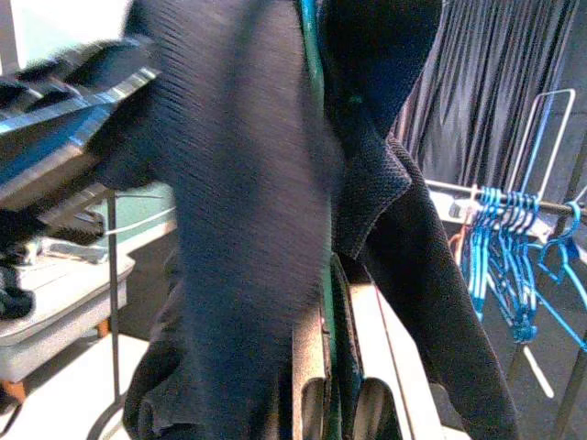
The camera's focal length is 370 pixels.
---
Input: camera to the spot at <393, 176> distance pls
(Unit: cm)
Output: 10.1
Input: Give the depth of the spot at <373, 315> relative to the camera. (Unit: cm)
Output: 7.1
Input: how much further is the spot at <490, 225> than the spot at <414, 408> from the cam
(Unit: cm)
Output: 55.9
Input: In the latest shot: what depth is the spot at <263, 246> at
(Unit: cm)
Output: 6.9
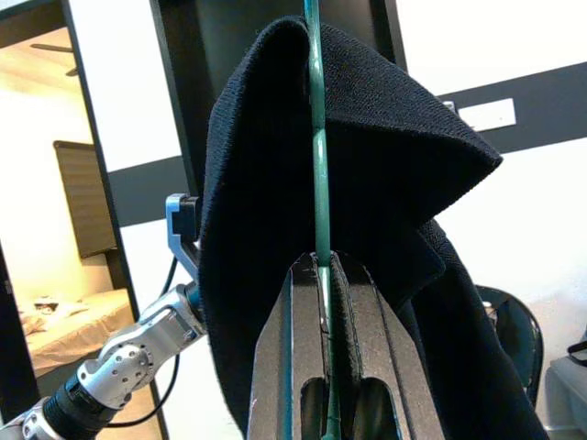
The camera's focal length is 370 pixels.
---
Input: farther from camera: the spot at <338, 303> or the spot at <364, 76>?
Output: spot at <364, 76>
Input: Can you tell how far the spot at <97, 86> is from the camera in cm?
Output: 123.5
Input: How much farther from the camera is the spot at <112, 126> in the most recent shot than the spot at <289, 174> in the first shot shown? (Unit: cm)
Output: 114.6
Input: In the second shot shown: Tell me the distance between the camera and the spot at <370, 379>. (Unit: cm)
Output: 6.5
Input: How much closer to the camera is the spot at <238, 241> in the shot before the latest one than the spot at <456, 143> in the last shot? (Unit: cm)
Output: 3.5
